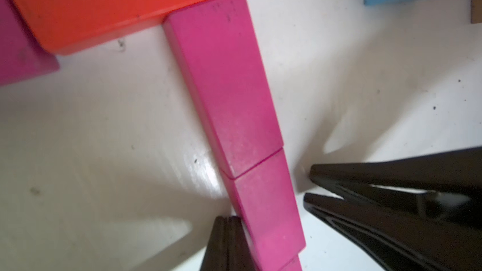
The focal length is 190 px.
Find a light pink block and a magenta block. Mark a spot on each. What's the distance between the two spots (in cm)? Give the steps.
Light pink block: pixel (208, 29), depth ≈ 6.4 cm
Magenta block: pixel (260, 191), depth ≈ 8.4 cm
Difference across the image ≈ 6.1 cm
Depth difference = 8.4 − 6.4 = 2.0 cm
Distance = √(difference across the image² + depth difference²) = √(6.1² + 2.0²) = 6.4 cm
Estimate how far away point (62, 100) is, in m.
0.061
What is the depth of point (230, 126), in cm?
7.4
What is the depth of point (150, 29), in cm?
6.8
